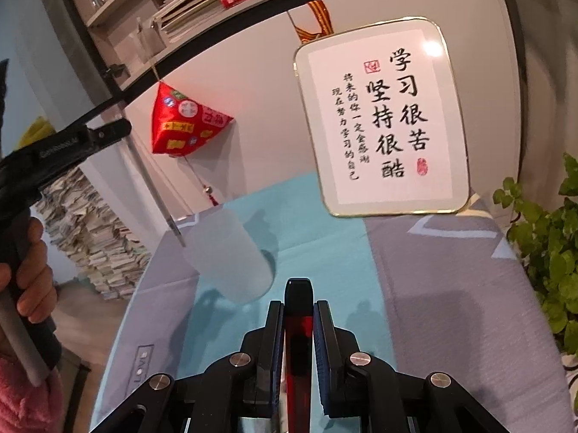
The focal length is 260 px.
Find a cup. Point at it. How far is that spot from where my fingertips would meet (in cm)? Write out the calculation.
Where the fingertips would meet: pixel (300, 312), depth ≈ 12.9 cm
Cup: pixel (231, 256), depth ≈ 26.8 cm
Forward = object depth - fingertip depth = 26.8 - 12.9 = 13.9 cm
Right of the fingertips ≈ -7.0 cm
Down from the fingertips ≈ -1.9 cm
Straight-line distance = sqrt(forward^2 + right^2 + down^2) = sqrt(13.9^2 + (-7.0)^2 + (-1.9)^2) = 15.7 cm
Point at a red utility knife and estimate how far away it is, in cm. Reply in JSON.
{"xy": [298, 376], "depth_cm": 11.1}
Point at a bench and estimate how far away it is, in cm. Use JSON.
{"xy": [428, 290], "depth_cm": 23.2}
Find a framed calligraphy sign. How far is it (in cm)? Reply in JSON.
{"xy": [385, 118], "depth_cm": 27.4}
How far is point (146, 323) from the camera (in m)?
0.356
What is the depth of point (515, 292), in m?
0.184
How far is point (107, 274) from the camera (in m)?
1.232
